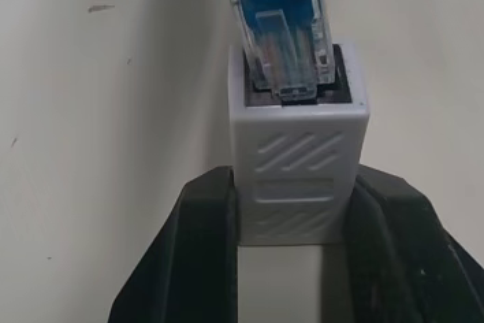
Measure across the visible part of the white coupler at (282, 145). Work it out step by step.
Actual span ~ 1.9 cm
Edges: (232, 149), (362, 141)
Apparent span = sqrt((362 - 232)**2 + (149 - 141)**2) = 130 px
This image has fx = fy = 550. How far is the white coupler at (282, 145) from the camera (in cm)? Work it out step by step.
Distance from the camera = focal length * actual span / apparent span = 550 * 1.9 / 130 = 8.0 cm
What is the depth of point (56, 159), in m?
0.114
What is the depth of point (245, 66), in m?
0.083
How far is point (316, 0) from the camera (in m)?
0.072
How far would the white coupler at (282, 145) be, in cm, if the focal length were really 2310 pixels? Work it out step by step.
Distance from the camera = focal length * actual span / apparent span = 2310 * 1.9 / 130 = 33.8 cm
